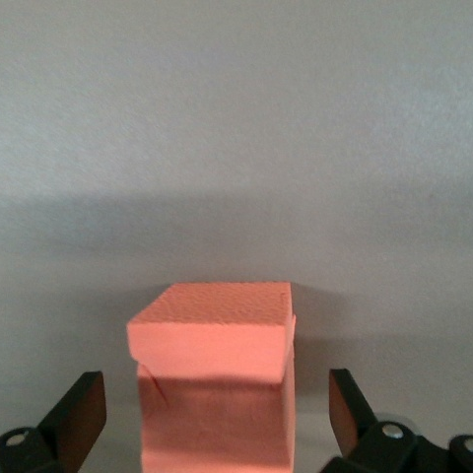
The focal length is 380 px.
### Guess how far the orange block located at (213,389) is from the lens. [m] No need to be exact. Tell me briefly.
Maybe 0.13 metres.

